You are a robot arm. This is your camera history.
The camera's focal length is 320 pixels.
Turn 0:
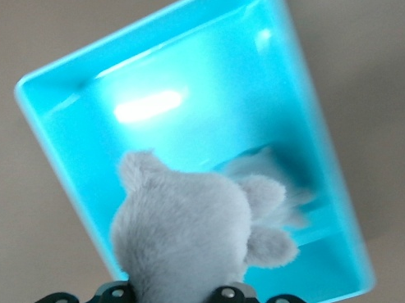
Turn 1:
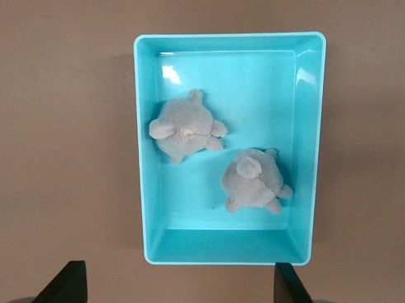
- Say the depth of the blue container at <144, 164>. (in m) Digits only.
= 0.450
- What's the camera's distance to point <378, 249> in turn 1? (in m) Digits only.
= 0.558
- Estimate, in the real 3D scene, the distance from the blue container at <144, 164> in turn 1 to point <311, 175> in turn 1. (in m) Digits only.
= 0.235
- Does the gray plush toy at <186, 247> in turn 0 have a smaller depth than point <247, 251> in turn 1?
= Yes
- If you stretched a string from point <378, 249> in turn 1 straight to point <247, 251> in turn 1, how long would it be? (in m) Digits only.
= 0.254
